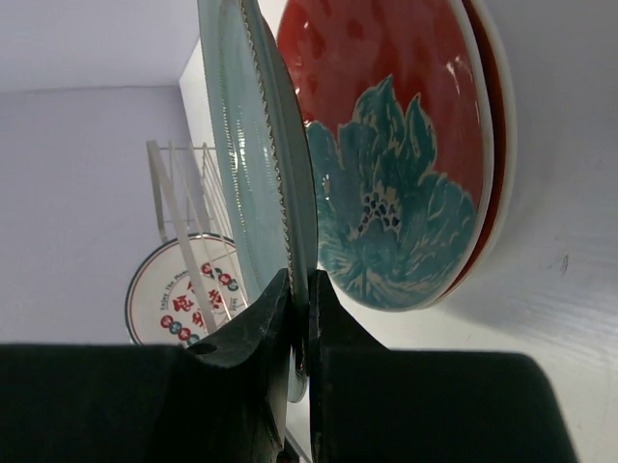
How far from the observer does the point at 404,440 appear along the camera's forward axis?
2.9 cm

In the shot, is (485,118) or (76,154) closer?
(485,118)

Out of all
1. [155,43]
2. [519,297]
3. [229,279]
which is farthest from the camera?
[155,43]

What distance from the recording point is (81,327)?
0.832 metres

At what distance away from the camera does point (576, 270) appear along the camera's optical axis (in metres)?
0.163

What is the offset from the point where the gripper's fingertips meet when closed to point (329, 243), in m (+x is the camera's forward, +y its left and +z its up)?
(0.152, -0.015, 0.007)

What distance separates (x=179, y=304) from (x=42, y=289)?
18.71 inches

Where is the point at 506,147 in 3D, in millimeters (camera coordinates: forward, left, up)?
(152, -76, 33)

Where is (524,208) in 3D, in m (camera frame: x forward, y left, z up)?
(0.179, -0.099, 0.010)

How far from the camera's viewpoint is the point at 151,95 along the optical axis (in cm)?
86.3

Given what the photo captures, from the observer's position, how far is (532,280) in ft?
0.601

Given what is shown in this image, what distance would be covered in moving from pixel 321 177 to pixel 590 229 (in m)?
0.189

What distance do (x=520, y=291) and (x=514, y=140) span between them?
81 millimetres

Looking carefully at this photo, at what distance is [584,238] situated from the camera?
158mm

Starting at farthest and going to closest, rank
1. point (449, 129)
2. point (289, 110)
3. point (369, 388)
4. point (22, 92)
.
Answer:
point (22, 92) → point (449, 129) → point (289, 110) → point (369, 388)

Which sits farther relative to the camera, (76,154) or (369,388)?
(76,154)

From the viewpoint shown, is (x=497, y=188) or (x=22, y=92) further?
(x=22, y=92)

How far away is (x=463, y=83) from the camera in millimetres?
152

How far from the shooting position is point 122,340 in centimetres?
87.2

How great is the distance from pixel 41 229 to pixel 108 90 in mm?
331

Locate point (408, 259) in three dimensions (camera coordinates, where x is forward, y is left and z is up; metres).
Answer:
(0.221, -0.053, -0.018)

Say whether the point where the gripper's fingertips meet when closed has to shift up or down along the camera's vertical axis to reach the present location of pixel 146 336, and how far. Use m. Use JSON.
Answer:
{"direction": "down", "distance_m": 0.126}

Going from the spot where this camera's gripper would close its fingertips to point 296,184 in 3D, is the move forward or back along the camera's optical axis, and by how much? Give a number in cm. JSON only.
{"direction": "back", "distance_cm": 3.1}

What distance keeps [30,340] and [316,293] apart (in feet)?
3.072

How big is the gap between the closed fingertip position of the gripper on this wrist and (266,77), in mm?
74

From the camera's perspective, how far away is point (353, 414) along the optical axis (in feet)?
0.099

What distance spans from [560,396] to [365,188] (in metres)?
0.156
